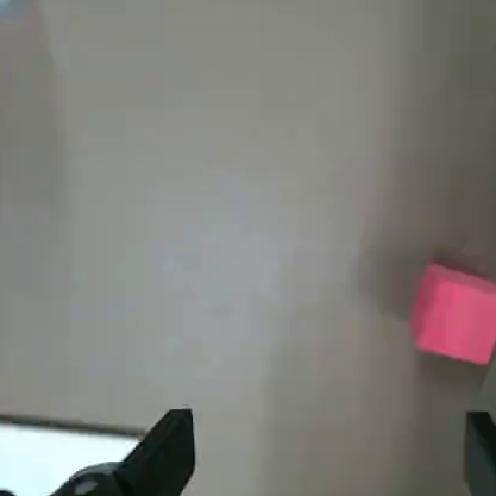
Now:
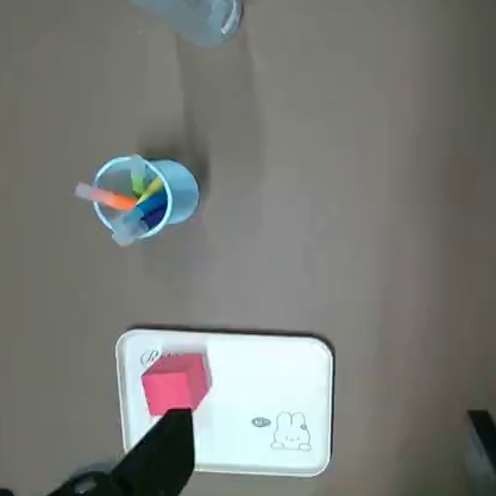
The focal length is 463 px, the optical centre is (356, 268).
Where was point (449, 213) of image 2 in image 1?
[321, 288]
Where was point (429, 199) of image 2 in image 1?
[294, 266]
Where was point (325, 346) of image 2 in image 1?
hidden
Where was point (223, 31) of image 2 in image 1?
out of view
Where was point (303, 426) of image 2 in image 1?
out of view
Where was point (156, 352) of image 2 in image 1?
out of view
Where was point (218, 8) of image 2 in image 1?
out of view
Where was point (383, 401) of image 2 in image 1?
out of view
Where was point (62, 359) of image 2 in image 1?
out of view
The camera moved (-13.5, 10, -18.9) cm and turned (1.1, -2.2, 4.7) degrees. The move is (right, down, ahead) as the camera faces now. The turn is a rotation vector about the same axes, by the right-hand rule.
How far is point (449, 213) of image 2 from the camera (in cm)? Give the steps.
Same point in image 1: (321, 288)
Lens distortion: small
With the camera's turn undone = (321, 288) rotated by (-1.1, 2.2, -4.7) degrees = (341, 299)
Shift in x = 341 - 449 = -108 px
Pixels from centre = 341 - 356 = -15 px
Depth = (focal length * move right - pixels from centre * move ahead) / shift = (463 * (-13.5) - (-15) * (-18.9)) / (-108) = (-6250.5 - 283.5) / (-108) = -6534 / (-108) = 60.5 cm
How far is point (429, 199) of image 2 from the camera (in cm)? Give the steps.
Same point in image 1: (294, 266)
Lens distortion: small
With the camera's turn undone = (294, 266) rotated by (-1.1, 2.2, -4.7) degrees = (312, 279)
Shift in x = 312 - 429 = -117 px
Pixels from centre = 312 - 356 = -44 px
Depth = (focal length * move right - pixels from centre * move ahead) / shift = (463 * (-13.5) - (-44) * (-18.9)) / (-117) = (-6250.5 - 831.6) / (-117) = -7082.1 / (-117) = 60.5 cm
